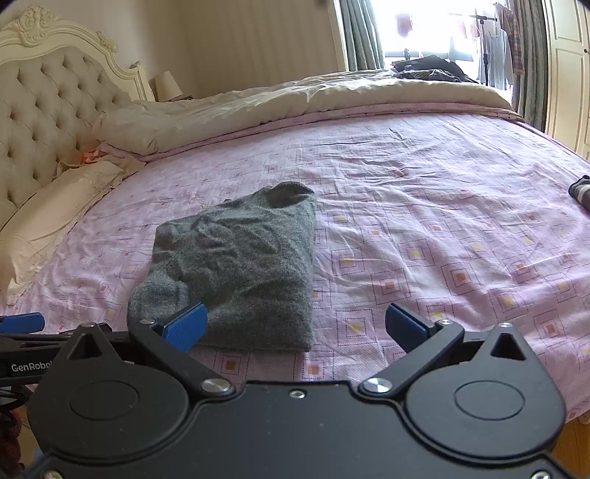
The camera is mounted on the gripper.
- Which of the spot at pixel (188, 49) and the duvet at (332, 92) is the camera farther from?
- the spot at pixel (188, 49)
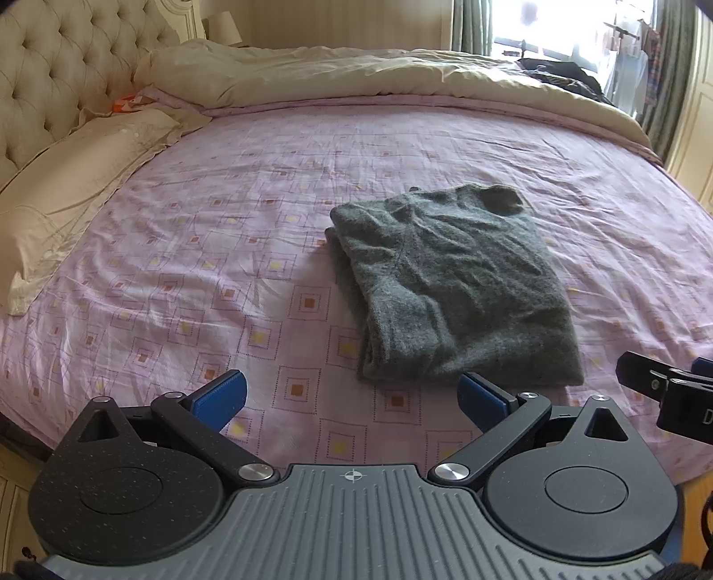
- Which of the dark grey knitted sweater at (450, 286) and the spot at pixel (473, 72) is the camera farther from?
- the spot at pixel (473, 72)
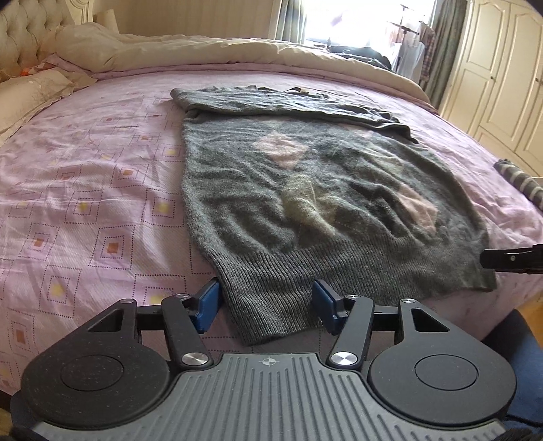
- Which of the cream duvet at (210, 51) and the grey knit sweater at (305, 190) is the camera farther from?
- the cream duvet
